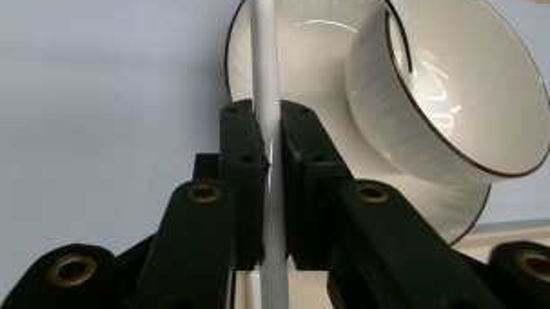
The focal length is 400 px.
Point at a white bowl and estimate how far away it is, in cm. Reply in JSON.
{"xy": [452, 119], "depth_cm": 23.9}
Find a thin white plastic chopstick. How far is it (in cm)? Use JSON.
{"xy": [273, 271], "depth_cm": 9.2}
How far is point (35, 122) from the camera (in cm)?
18.1
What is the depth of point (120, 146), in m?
0.192
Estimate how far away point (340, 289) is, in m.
0.075
